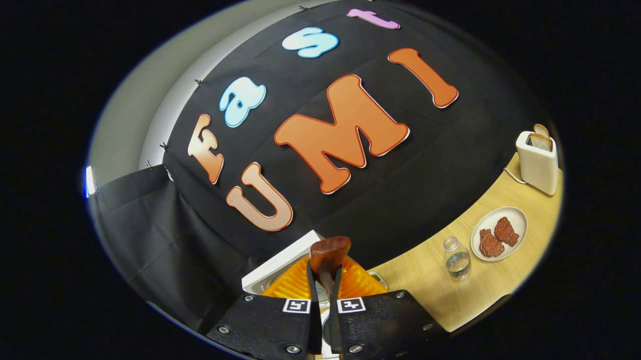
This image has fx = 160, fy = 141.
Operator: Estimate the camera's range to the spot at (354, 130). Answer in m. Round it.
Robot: 0.45 m
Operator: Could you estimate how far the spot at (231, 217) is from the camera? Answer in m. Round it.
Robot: 0.73 m
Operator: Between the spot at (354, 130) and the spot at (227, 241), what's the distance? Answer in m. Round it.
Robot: 0.91 m
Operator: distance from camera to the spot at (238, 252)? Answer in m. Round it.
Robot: 0.76 m
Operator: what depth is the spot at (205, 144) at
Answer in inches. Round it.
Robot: 24 in
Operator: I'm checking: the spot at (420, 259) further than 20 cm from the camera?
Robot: Yep
